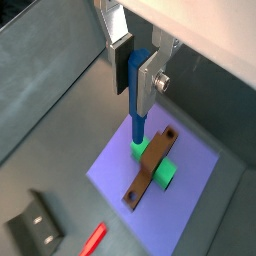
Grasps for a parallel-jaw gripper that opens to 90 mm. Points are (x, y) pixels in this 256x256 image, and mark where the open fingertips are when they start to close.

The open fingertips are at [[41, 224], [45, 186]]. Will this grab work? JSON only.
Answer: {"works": true}

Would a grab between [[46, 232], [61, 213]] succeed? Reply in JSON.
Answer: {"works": true}

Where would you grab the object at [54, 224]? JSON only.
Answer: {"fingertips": [[40, 225], [59, 207]]}

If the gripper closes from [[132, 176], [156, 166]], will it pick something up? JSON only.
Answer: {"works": false, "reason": "finger_hits_object"}

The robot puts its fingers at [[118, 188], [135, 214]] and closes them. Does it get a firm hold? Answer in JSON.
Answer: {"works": false, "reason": "off_balance"}

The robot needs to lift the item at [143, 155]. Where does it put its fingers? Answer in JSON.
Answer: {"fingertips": [[134, 160], [155, 182]]}

